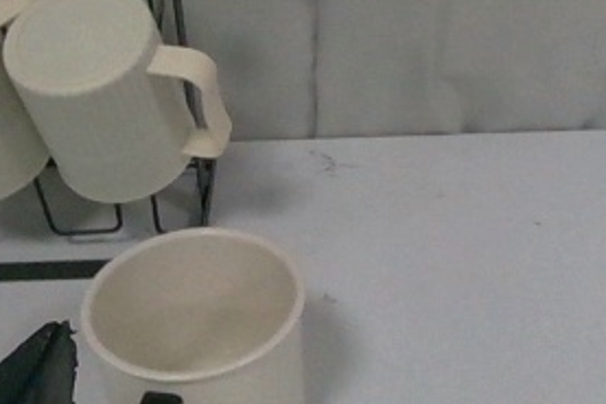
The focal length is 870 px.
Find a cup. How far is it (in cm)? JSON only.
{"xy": [189, 319], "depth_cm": 42.8}
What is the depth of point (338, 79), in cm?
59.7
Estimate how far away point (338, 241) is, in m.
0.533
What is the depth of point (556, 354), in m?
0.447
